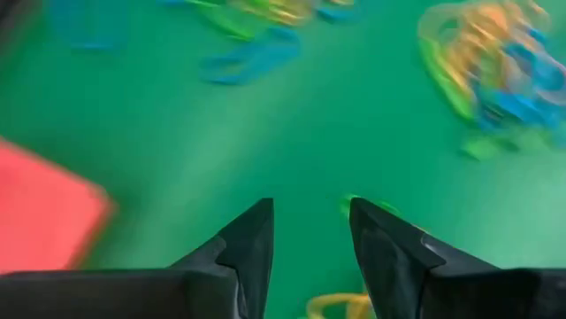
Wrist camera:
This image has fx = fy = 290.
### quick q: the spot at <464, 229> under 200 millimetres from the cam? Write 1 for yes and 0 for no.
0

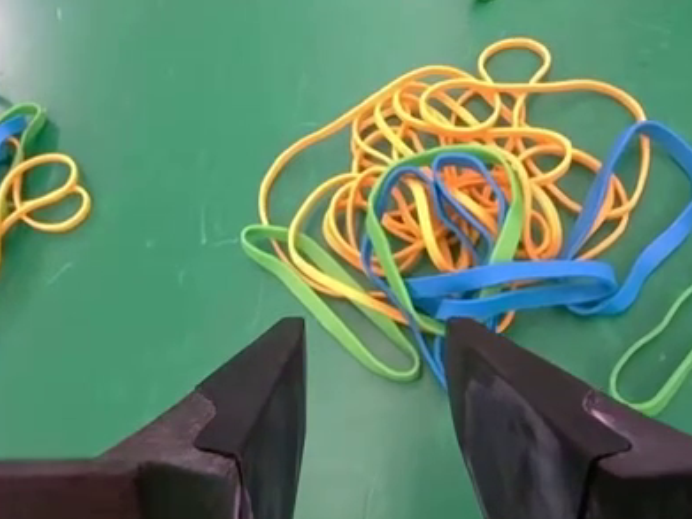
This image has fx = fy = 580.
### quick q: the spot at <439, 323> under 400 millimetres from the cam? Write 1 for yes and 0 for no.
1

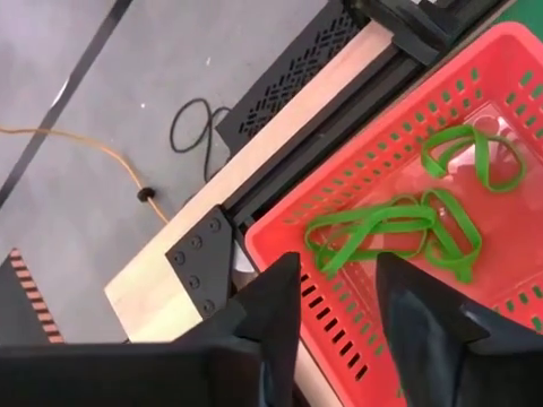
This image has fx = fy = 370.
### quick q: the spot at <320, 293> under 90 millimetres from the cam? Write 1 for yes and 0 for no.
0

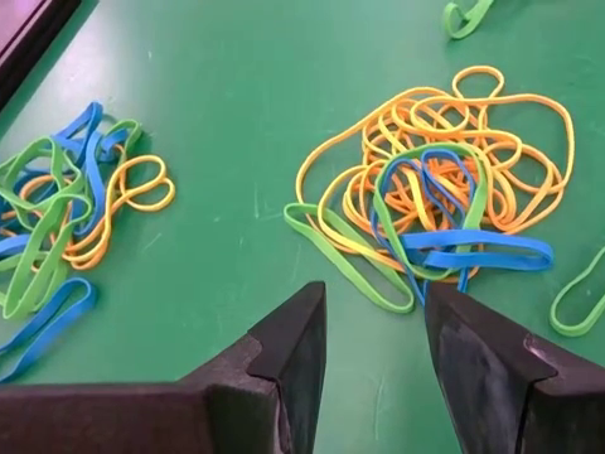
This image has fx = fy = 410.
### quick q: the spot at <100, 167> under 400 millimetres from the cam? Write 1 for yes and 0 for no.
1

